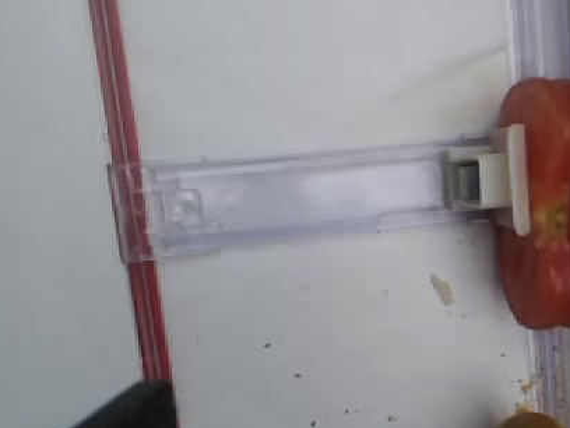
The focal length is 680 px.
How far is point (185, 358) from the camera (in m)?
0.284
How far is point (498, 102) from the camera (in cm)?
28.9
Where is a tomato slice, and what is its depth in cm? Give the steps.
Location: (565, 269)
Endpoints: (562, 80), (562, 325)
Apparent span = 325 - 80 = 245 px
True span ≈ 8.7 cm
Distance = focal length · true span / apparent span = 680 · 8.7 / 245 = 24.1 cm
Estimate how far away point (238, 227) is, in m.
0.280
